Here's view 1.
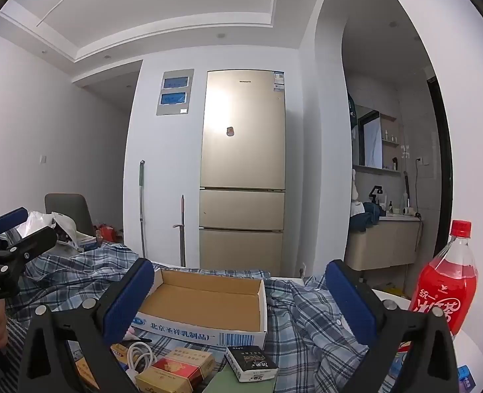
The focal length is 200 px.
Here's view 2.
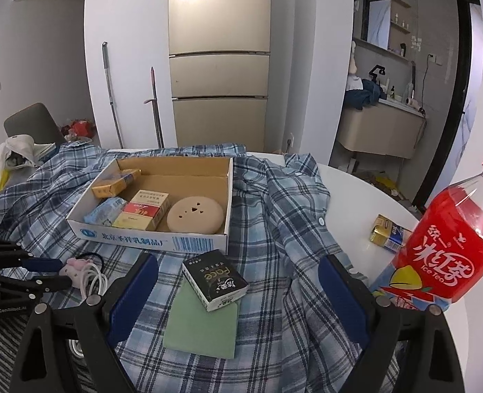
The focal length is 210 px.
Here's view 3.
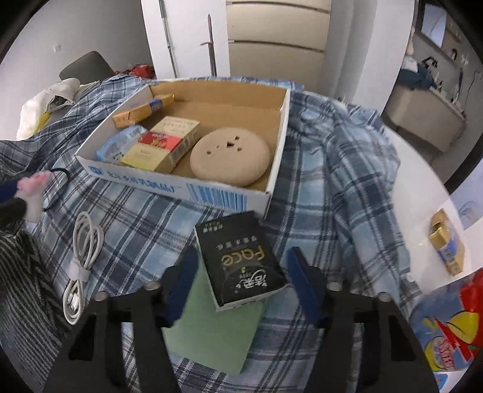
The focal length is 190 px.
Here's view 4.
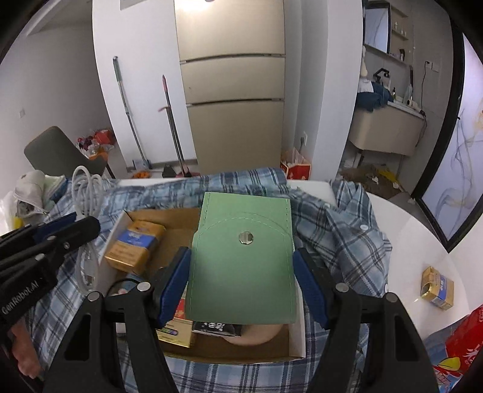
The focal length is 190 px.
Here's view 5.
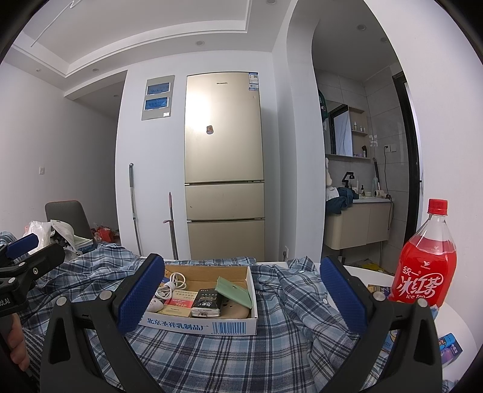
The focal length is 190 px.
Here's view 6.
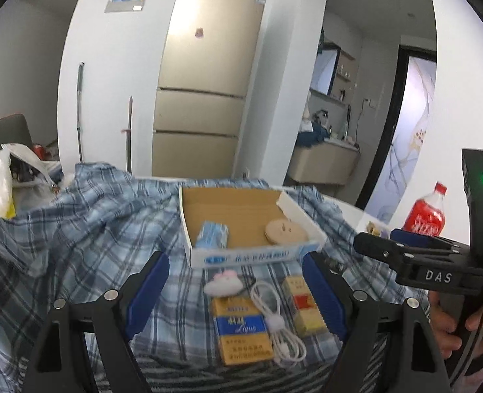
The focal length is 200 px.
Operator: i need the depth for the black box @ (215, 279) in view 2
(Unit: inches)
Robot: The black box @ (215, 279) in view 2 sits about 8.1 in away.
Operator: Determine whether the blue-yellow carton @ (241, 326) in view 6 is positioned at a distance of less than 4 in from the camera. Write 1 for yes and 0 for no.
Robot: 0
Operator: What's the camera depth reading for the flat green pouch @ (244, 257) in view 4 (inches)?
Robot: 4.7 in, roughly.
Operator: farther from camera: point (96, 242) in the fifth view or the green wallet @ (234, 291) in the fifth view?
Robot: It's point (96, 242) in the fifth view.
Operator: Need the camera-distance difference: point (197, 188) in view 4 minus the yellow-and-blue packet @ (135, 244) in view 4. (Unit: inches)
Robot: Roughly 4.5 in.
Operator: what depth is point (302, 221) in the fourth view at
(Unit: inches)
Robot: It's roughly 10.1 in from the lens.
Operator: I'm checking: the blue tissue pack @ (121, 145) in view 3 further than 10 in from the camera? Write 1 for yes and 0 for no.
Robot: 0
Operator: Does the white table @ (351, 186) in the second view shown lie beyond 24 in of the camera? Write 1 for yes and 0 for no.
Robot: 0
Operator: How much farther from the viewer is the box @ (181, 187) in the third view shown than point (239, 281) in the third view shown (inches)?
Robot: The box @ (181, 187) in the third view shown is farther by 1.5 in.
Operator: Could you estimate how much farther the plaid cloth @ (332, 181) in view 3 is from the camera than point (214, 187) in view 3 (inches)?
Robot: Looks like 1.3 in.
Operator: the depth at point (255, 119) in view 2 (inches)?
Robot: Depth: 44.5 in.
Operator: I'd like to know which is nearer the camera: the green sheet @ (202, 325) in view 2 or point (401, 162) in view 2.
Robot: Going with the green sheet @ (202, 325) in view 2.
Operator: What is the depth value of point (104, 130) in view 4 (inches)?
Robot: Around 87.1 in.
